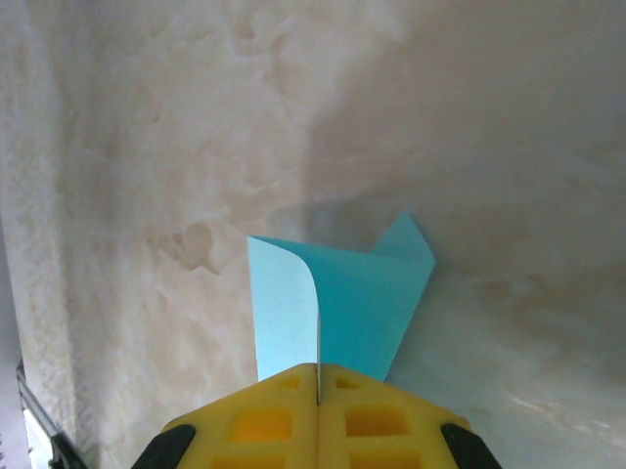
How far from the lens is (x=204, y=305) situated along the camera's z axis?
209mm

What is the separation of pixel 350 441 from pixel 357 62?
111 millimetres

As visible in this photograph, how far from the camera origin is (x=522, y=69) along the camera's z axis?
0.095 meters

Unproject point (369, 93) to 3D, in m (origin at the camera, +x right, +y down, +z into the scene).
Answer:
(0.018, -0.047, 0.124)

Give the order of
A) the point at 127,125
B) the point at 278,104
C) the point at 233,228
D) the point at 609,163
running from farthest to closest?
the point at 127,125 > the point at 233,228 > the point at 278,104 > the point at 609,163

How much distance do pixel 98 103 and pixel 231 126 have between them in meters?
0.154

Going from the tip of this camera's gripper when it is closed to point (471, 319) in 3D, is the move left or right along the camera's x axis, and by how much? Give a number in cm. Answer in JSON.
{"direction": "right", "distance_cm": 4.6}

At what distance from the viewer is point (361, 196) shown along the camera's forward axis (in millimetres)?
132

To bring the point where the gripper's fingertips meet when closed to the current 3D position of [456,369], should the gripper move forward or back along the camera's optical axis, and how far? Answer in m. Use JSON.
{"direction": "forward", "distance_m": 0.024}

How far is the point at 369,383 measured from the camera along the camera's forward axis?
0.079 meters

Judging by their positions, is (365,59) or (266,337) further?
(266,337)

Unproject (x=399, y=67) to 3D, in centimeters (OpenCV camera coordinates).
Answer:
(2.6, -5.2, 11.6)

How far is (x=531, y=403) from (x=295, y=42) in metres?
0.140

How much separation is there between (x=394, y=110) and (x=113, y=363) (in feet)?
1.025

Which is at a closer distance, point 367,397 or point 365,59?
point 367,397

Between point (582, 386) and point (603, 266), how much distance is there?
31 millimetres

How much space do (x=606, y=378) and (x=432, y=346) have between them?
4.5 cm

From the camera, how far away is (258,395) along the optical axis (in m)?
0.074

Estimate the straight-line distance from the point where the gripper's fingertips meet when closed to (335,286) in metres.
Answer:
0.036

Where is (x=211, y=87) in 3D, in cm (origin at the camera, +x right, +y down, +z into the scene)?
(-4.7, -7.1, 17.9)

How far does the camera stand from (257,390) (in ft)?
0.251

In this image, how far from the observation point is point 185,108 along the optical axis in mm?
196

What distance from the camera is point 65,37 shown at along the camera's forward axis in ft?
0.955

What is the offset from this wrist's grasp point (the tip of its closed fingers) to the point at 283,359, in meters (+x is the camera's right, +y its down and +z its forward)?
(-0.013, 0.015, 0.067)

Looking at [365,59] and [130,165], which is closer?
[365,59]

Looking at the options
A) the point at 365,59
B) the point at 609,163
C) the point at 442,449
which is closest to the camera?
the point at 442,449

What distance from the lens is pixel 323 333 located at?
128 mm
